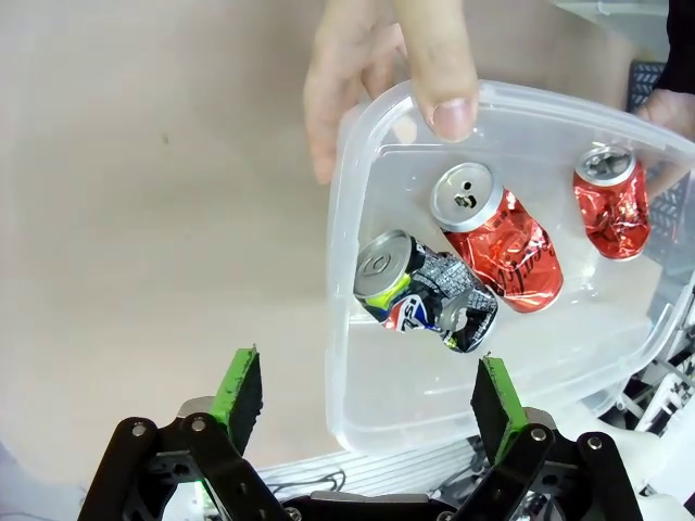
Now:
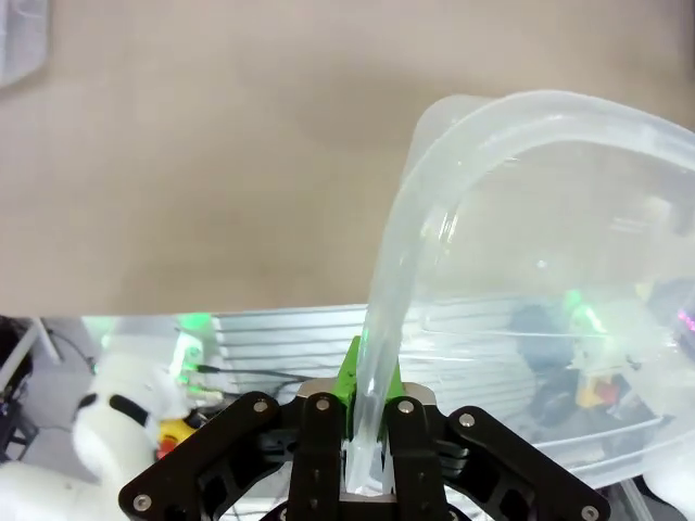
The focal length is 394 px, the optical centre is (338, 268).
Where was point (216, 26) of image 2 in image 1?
[263, 287]
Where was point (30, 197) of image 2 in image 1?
[107, 414]
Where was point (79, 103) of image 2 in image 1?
[153, 351]
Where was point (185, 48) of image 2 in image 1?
[241, 307]
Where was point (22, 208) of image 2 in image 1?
[98, 422]
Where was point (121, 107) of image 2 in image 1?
[191, 353]
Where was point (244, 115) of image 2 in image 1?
[284, 345]
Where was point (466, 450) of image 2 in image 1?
on the gripper
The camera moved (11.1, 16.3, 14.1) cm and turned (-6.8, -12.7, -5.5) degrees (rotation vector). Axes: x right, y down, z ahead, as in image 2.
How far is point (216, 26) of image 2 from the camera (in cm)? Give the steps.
In image 1: (263, 287)
Lens distortion: too large to triangulate
Depth by eye ≈ 26.5 cm
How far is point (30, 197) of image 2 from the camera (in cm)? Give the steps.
In image 1: (107, 414)
Lens distortion: too large to triangulate
Depth by eye ≈ 29.0 cm
